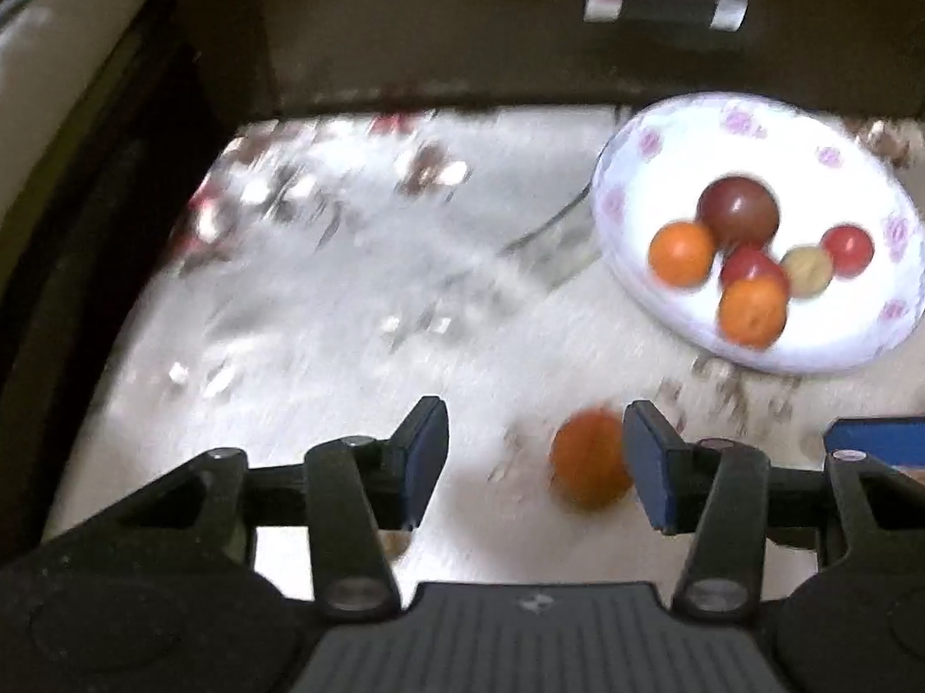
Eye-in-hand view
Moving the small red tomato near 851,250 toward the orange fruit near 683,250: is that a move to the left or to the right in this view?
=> Left
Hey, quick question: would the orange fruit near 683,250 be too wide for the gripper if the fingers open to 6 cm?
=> Nope
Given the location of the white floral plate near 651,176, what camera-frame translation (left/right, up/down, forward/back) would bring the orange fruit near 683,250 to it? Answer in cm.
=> Left: 0.4 cm / up: 4.1 cm / forward: 5.4 cm
